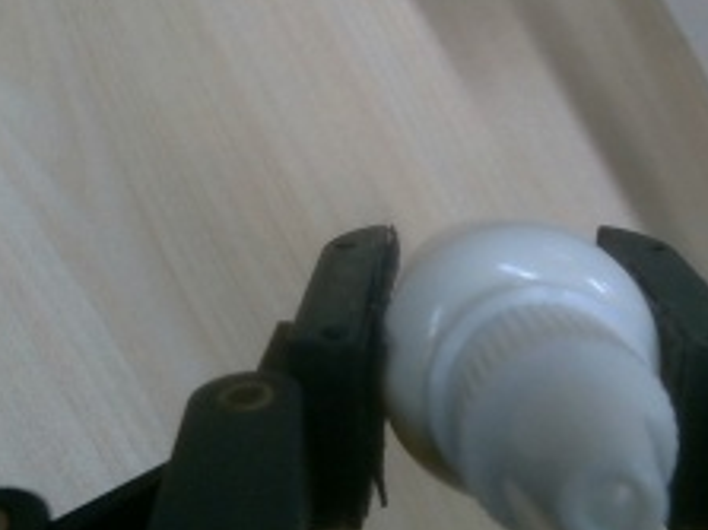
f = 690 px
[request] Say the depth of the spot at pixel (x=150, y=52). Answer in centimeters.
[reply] 17.7 cm
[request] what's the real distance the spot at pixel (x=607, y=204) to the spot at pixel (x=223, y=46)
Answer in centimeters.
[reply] 10.6 cm
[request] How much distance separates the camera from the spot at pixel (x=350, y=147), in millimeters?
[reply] 175 mm
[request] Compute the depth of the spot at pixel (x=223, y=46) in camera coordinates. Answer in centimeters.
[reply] 17.6 cm
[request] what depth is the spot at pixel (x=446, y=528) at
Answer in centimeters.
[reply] 17.7 cm
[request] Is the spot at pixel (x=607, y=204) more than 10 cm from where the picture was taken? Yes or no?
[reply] yes
